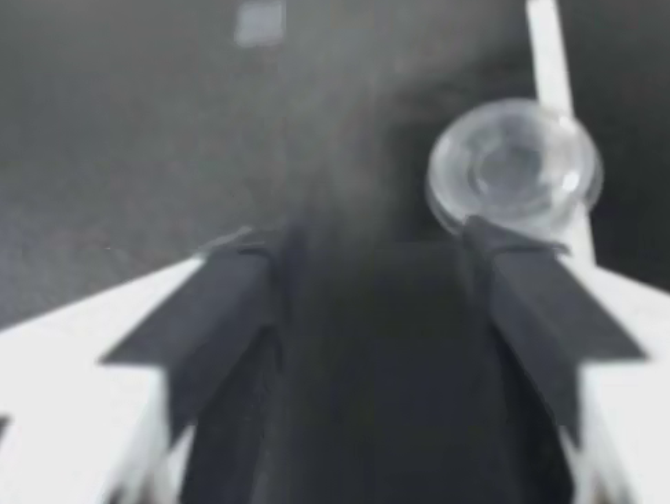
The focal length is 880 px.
Operator: How far away from the viewer does the strip located at (550, 48) sit? I need it in mm.
Robot: Approximately 300 mm
Operator: How far away from the viewer does the spot at pixel (403, 405) sit? I need it in mm.
Robot: Approximately 242 mm
Operator: How far away from the viewer does the spot at pixel (69, 15) sit? I need it in mm.
Robot: Approximately 379 mm
Operator: How far away from the viewer does the spot at pixel (223, 51) sit? I need it in mm.
Robot: Approximately 340 mm
Operator: How far away from the viewer does the spot at pixel (325, 477) sit? I need it in mm.
Robot: Approximately 234 mm
